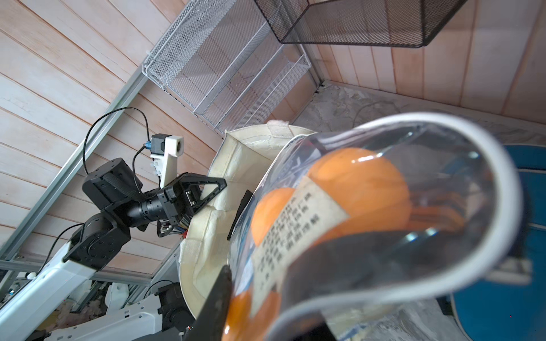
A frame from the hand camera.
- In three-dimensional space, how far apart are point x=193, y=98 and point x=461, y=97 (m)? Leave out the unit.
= 0.639
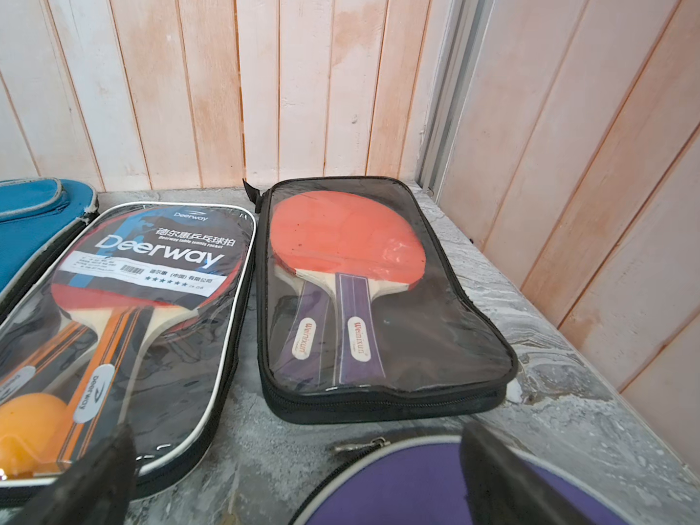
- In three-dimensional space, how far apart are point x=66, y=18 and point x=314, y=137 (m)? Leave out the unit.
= 0.312
